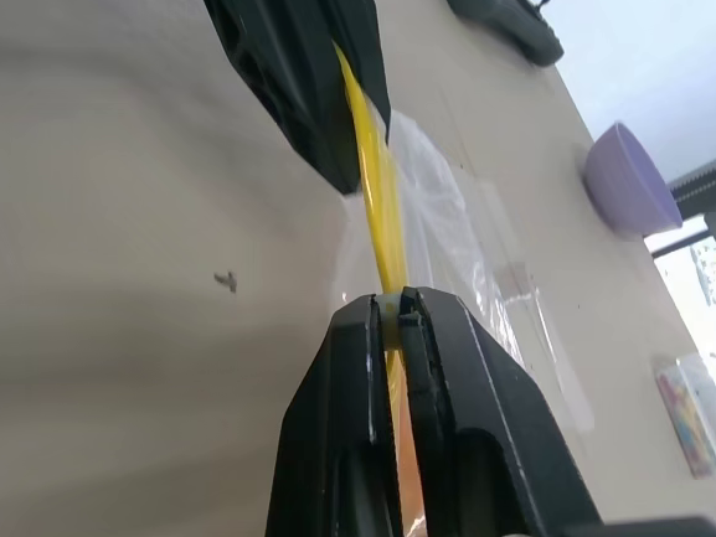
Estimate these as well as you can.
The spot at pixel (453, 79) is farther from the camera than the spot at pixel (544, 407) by 12.1 inches.
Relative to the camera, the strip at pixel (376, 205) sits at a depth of 4.0 inches.
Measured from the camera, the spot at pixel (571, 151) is 21.5 inches away.
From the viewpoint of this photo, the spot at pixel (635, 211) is 18.4 inches away.
